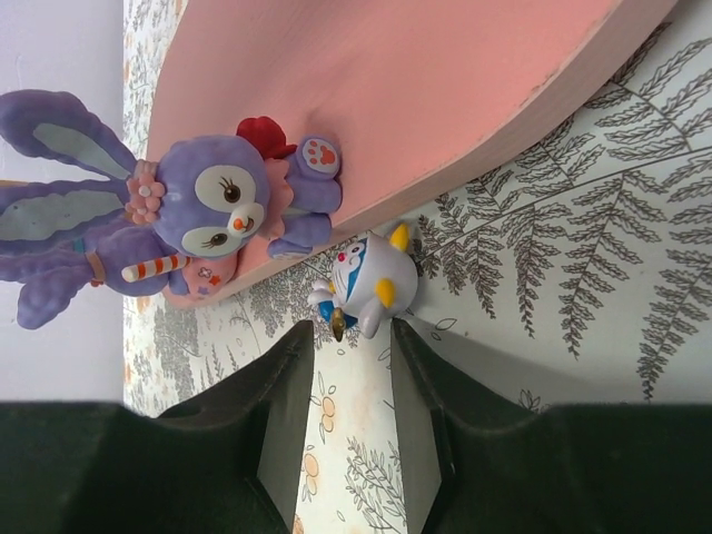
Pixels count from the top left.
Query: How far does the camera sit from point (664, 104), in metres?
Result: 0.093 metres
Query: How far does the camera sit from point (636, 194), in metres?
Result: 0.097 metres
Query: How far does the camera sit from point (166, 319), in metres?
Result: 0.428 metres
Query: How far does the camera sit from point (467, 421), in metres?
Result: 0.065 metres
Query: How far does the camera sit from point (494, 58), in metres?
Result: 0.093 metres
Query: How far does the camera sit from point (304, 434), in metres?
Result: 0.112 metres
